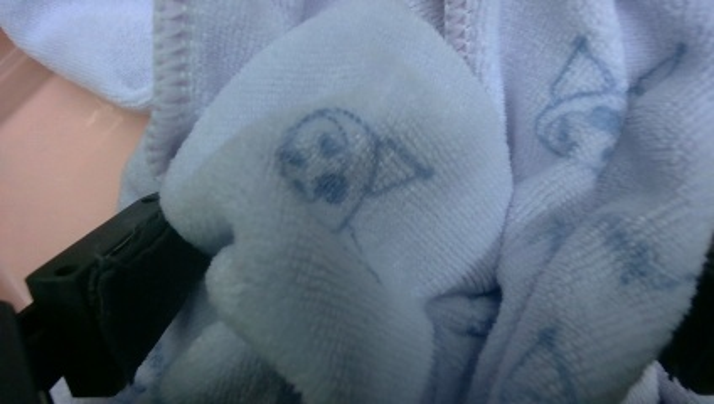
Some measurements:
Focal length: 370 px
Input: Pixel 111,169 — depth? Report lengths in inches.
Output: The depth is 5.5 inches.
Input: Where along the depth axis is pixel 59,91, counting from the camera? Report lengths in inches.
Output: About 5.7 inches.
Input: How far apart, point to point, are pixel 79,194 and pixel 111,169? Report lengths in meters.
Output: That's roughly 0.016 meters.
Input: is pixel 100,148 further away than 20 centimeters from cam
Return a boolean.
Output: False
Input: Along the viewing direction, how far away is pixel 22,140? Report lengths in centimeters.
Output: Roughly 14.3 centimeters.
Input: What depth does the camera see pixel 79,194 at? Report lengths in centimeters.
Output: 14.1 centimeters from the camera.
